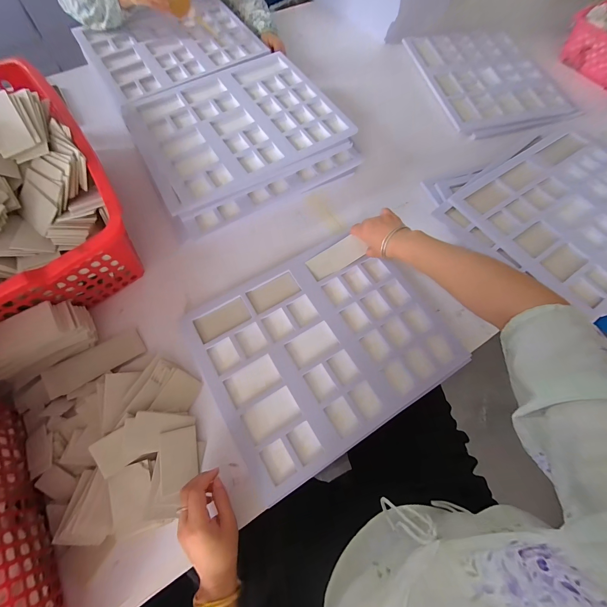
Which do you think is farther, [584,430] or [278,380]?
[278,380]

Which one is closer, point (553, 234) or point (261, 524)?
point (261, 524)

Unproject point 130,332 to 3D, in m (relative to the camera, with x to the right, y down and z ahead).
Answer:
(-0.329, 0.055, 0.540)

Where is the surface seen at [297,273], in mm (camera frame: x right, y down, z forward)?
(-13, -61, 584)

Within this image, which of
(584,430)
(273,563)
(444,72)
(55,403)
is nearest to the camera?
(584,430)

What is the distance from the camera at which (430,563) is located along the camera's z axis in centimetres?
25.8

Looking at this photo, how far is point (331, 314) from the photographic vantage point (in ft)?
1.797

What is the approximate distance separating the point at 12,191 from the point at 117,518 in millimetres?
536

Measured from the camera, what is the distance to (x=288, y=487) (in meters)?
0.432

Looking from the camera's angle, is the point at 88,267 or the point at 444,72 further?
the point at 444,72

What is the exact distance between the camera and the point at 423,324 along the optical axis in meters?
0.550

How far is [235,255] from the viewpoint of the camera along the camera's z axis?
601 mm

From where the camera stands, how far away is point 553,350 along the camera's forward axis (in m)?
0.262

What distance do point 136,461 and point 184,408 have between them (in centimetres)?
9.4

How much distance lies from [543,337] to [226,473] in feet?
1.514

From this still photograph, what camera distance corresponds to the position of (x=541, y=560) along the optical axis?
19.4 centimetres

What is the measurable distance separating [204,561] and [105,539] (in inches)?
6.30

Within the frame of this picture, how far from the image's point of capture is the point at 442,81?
82.1 centimetres

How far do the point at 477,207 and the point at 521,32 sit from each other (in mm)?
796

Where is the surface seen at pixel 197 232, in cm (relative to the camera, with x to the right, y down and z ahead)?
(-21.8, -14.6, 58.7)

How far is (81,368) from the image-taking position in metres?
0.497

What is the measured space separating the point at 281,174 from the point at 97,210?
14.09 inches

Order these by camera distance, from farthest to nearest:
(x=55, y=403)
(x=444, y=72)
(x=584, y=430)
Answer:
(x=444, y=72) → (x=55, y=403) → (x=584, y=430)
